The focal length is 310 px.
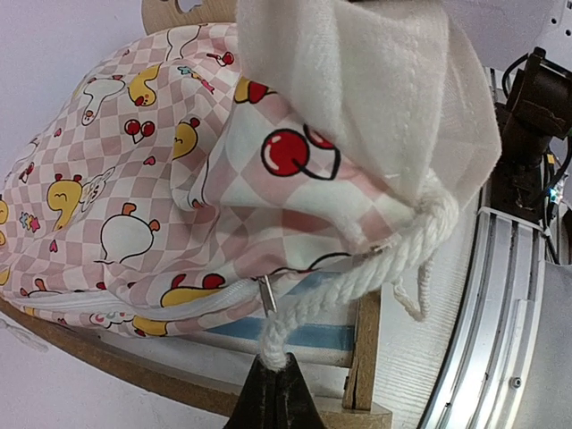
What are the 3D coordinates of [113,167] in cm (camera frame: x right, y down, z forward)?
(-12.9, -3.3, 21.4)

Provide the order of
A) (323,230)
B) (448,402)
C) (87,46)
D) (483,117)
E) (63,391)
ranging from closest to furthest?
1. (483,117)
2. (323,230)
3. (448,402)
4. (63,391)
5. (87,46)

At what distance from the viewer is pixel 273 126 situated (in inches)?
3.00

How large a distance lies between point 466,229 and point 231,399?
0.965 ft

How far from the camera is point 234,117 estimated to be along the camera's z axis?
83 millimetres

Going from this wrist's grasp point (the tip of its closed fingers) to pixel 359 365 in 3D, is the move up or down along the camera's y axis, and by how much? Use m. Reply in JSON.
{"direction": "down", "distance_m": 0.034}

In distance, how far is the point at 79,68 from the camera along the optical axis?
0.516 meters

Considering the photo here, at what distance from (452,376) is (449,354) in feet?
0.078

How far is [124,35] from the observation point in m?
0.581

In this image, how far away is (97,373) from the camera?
286mm

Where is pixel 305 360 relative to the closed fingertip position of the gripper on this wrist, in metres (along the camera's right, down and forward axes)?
(0.018, 0.044, 0.086)

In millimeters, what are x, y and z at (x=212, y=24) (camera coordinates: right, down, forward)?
(-60, -169, 239)

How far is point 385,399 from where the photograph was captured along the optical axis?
0.748 ft

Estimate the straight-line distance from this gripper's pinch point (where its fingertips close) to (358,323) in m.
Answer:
0.088

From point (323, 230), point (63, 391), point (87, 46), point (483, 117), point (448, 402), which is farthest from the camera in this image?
point (87, 46)

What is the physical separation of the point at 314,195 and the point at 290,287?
1.38 inches

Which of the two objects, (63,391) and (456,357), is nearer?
(456,357)

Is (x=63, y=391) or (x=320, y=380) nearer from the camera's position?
(x=320, y=380)

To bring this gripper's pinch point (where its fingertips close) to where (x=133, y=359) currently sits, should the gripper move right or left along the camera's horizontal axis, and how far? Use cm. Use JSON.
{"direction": "left", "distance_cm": 8.7}

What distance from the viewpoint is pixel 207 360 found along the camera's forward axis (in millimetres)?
279

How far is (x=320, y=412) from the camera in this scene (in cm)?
12.0

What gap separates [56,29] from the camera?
0.426 m

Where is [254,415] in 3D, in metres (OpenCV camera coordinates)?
(-0.006, 0.048, 0.060)

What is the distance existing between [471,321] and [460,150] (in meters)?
0.253

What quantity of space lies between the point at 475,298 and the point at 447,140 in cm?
26.0

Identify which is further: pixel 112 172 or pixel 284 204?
pixel 112 172

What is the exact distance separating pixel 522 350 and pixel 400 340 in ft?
0.416
